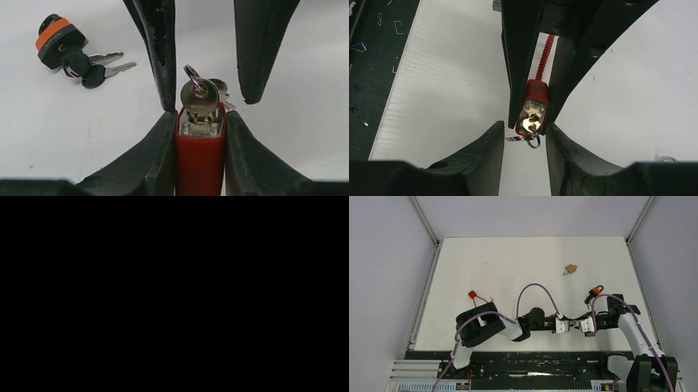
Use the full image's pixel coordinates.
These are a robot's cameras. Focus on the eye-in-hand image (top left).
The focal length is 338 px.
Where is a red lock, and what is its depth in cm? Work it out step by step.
Location: (200, 161)
Endpoints: (176, 169), (222, 175)
Apparent size = √((222 - 176)² + (175 - 169)²) = 46 px
Actual size ≈ 1.7 cm
Distance = focal length × actual size / apparent size = 338 × 1.7 / 46 = 12.5 cm
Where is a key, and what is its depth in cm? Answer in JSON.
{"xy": [200, 94], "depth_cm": 12.7}
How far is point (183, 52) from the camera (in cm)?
28.0
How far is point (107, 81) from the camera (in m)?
0.30
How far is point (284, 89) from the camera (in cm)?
22.7
